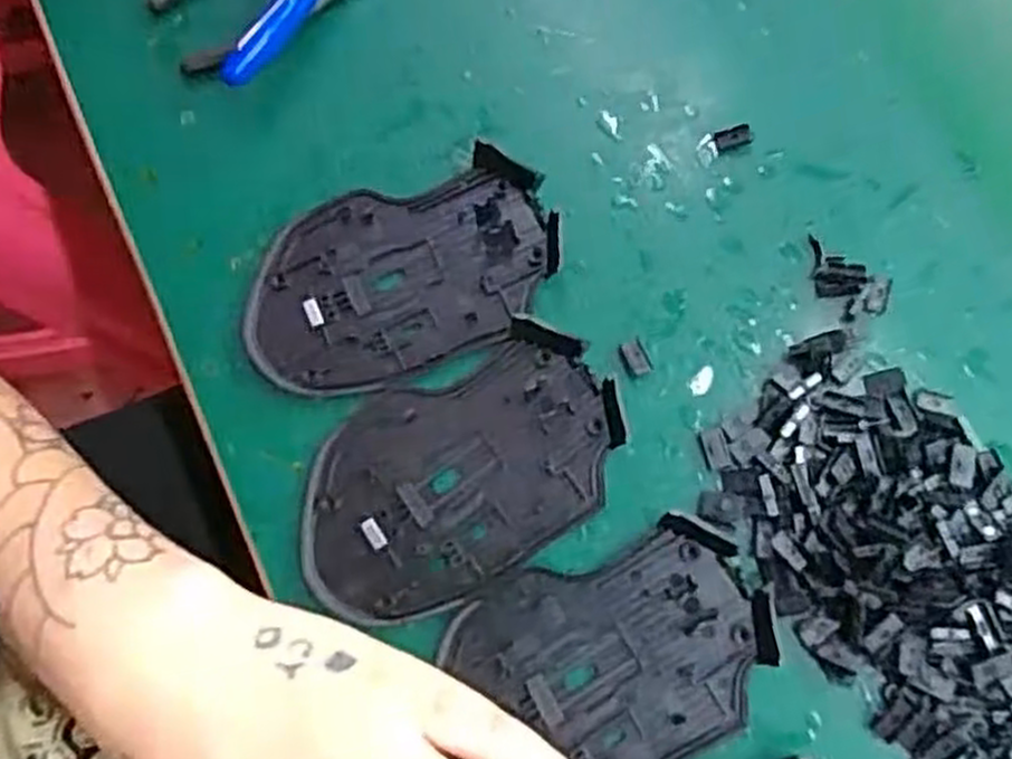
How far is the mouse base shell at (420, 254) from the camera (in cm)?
31.2
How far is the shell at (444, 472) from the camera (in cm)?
29.1
